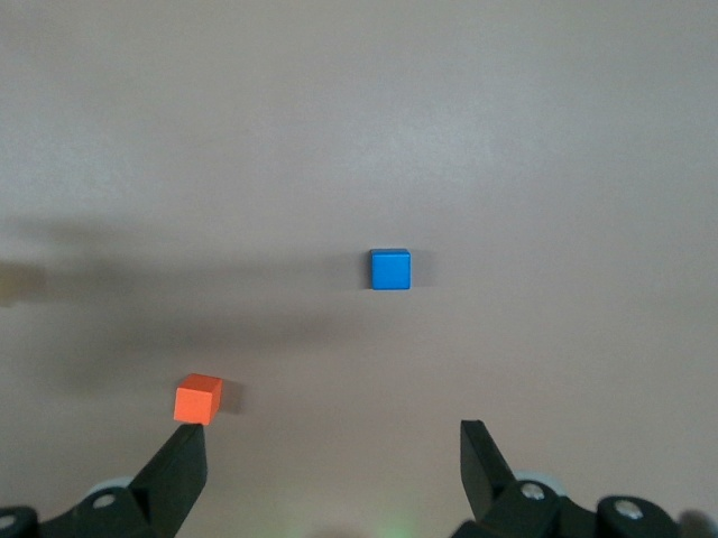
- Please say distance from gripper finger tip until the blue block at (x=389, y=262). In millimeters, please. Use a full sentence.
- Distance from the claw tips to the blue block at (x=389, y=262) is estimated at 410mm.
